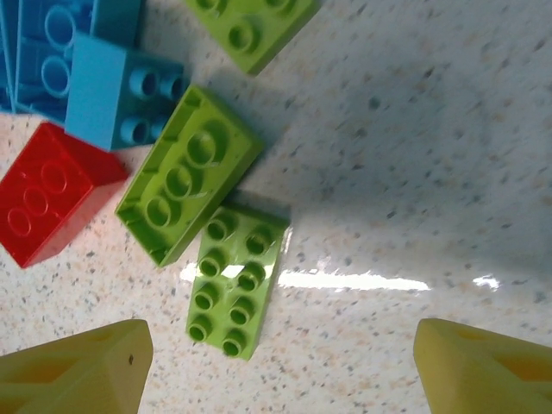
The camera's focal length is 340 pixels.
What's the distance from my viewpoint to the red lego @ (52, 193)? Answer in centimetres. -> Its depth is about 13.6 centimetres.
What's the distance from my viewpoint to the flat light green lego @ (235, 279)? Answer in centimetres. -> Its depth is about 13.5 centimetres.
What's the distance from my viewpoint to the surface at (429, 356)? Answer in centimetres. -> Its depth is about 8.5 centimetres.
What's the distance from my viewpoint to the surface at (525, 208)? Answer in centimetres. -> Its depth is about 10.5 centimetres.
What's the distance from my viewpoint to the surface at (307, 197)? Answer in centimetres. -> Its depth is about 12.6 centimetres.
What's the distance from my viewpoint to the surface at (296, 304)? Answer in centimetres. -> Its depth is about 14.0 centimetres.
